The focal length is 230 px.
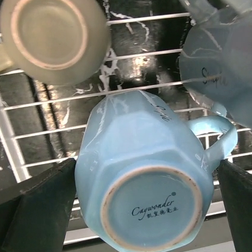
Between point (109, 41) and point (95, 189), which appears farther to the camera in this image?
point (109, 41)

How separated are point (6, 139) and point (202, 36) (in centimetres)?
16.8

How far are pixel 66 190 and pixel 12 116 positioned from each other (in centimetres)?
14.8

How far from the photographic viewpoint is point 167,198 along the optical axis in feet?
0.315

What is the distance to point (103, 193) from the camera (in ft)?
0.296

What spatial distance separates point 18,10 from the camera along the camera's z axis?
13.0 cm

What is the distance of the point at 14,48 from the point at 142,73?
129mm

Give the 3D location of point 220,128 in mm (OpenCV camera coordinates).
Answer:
(58, 2, 139)

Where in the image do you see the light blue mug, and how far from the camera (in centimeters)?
(140, 186), 9.2 centimeters

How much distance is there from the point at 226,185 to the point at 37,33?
0.136 meters

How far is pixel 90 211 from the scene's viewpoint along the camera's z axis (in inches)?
3.81

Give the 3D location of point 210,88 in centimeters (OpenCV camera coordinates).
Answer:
(5.1, -2.3, 13.8)

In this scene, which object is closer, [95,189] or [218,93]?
[95,189]

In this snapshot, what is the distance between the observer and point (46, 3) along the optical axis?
0.425 ft

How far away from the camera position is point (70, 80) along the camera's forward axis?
150mm

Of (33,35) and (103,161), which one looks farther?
(33,35)

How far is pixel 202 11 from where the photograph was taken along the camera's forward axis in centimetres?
16.2

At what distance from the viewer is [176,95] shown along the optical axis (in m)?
0.247
